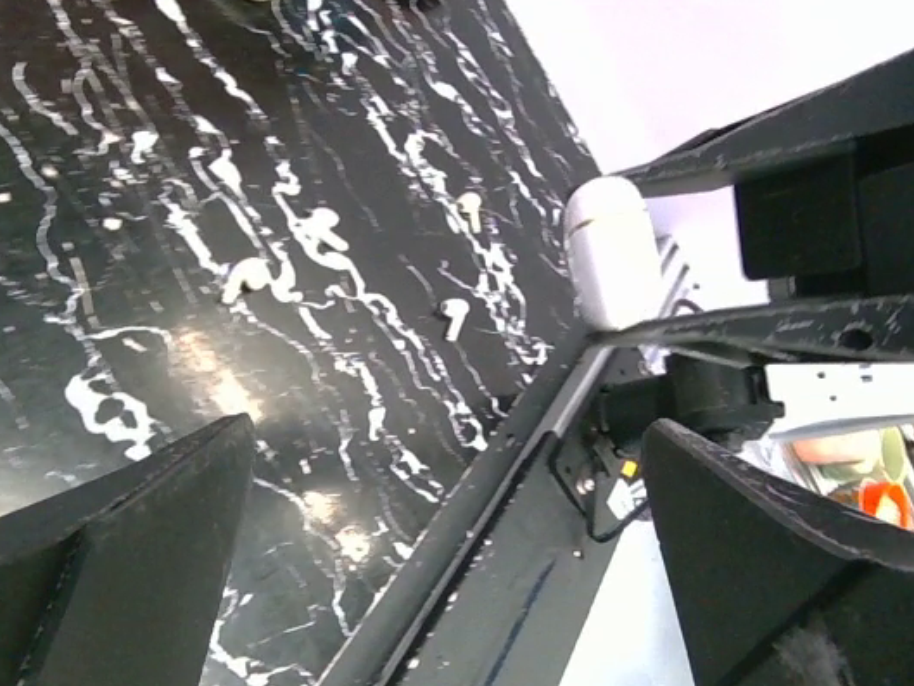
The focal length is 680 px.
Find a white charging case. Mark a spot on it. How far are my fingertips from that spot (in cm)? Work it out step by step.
Where the fingertips would meet: at (444, 431), depth: about 14.9 cm
White charging case: at (614, 263), depth: about 18.9 cm
Ahead = object depth - fingertip depth = 18.9 - 14.9 = 4.0 cm
Right of the fingertips: about 4.7 cm
Down from the fingertips: about -4.2 cm
Distance = sqrt(ahead^2 + right^2 + down^2) = sqrt(4.0^2 + 4.7^2 + (-4.2)^2) = 7.5 cm
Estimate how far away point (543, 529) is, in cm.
51.3
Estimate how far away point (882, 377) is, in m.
0.48
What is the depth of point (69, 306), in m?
0.32
